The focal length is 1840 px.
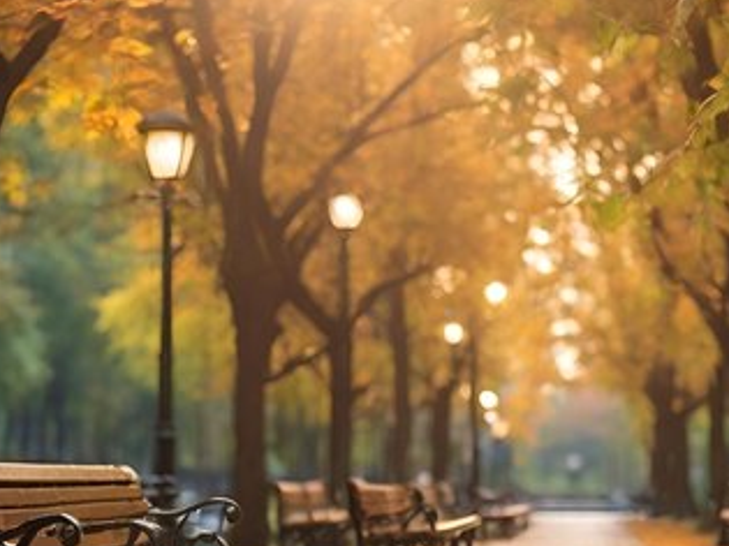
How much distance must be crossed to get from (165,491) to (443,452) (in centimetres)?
2614

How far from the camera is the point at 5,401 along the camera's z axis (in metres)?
62.3

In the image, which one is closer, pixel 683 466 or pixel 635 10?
pixel 635 10

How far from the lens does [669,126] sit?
26.6 metres

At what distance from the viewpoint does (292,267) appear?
28283 millimetres

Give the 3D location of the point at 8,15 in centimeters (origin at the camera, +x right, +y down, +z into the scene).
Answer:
(-282, -204, 1473)

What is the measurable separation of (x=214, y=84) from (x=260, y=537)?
634cm

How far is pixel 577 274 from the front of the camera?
1876 inches

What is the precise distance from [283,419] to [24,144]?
37.7 ft

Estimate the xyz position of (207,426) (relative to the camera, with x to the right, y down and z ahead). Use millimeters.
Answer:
(-6470, 6332, 75580)

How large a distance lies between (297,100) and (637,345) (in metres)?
21.1

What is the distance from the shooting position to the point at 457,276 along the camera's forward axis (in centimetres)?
3992

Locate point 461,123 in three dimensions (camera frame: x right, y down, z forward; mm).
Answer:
(1647, -2524, 31147)

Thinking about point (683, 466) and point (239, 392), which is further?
point (683, 466)

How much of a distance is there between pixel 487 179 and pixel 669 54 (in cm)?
2086

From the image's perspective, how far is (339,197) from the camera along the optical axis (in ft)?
80.5

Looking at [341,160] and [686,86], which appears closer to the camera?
[686,86]

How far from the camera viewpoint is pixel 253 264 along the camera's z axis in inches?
1030

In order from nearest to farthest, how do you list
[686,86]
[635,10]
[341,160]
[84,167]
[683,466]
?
[635,10], [686,86], [341,160], [683,466], [84,167]

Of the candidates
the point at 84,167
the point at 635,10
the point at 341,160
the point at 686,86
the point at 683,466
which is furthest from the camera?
the point at 84,167

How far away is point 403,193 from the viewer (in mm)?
31745

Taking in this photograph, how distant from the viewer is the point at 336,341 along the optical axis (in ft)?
99.5

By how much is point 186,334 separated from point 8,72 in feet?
96.2
